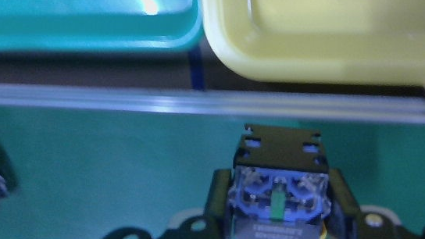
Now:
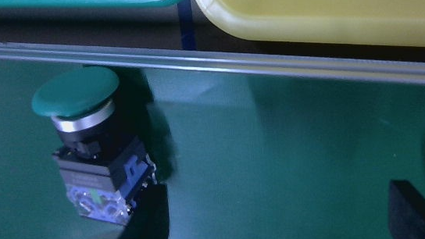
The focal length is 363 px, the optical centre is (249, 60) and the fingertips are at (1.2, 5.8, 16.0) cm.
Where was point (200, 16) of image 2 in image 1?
[210, 56]
